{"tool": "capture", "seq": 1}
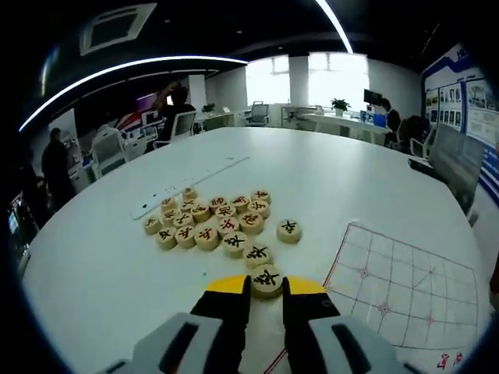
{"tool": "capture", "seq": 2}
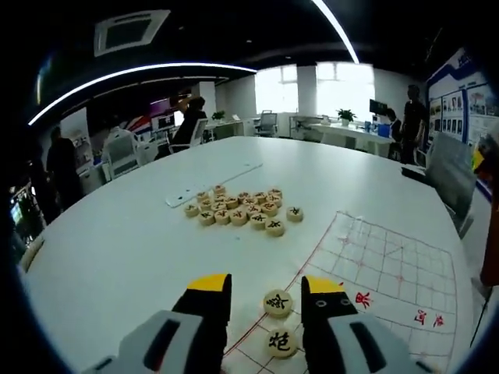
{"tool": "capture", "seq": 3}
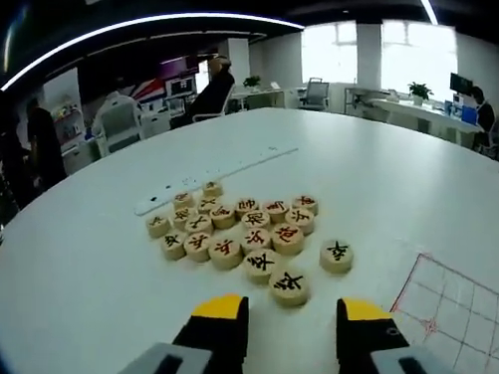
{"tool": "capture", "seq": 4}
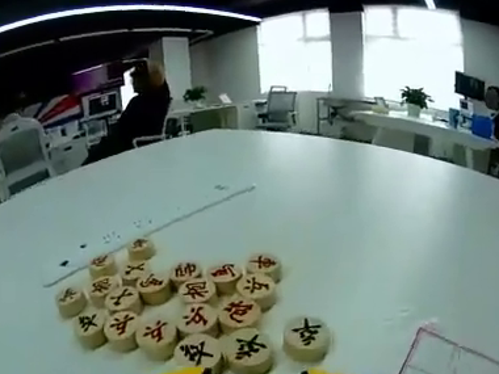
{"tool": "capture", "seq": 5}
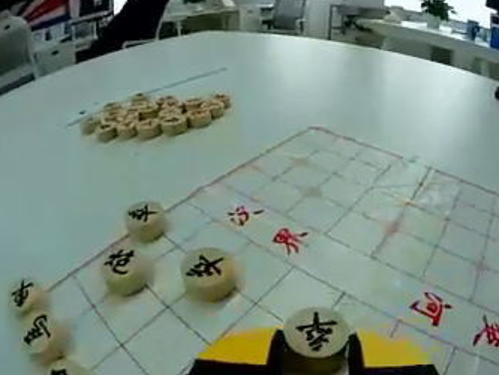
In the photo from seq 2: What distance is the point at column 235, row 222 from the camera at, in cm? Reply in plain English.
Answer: 24.6 centimetres or so.
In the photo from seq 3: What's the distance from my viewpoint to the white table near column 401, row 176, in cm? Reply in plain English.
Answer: Its depth is about 25.3 centimetres.
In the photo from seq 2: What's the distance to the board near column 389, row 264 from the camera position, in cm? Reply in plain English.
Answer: That's 15.1 centimetres.
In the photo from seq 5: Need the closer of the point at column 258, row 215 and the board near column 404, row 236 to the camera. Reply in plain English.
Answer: That's the board near column 404, row 236.
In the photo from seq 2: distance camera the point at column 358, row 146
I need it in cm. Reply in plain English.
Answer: I'd say 326.8 centimetres.
